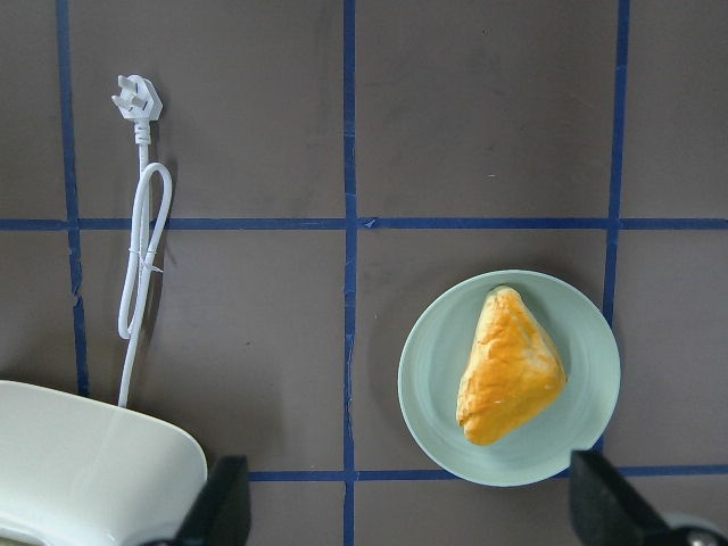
Query: Depth estimate for the plate @ (x=535, y=452), please. A rough figure will do. Reply in plain English.
Result: The distance between the lens and the plate @ (x=535, y=452) is 49cm.
Query: I'm curious how wide the plate @ (x=535, y=452) is. A rough figure will do. Reply in plain English.
Result: The width across the plate @ (x=535, y=452) works out to 20cm.
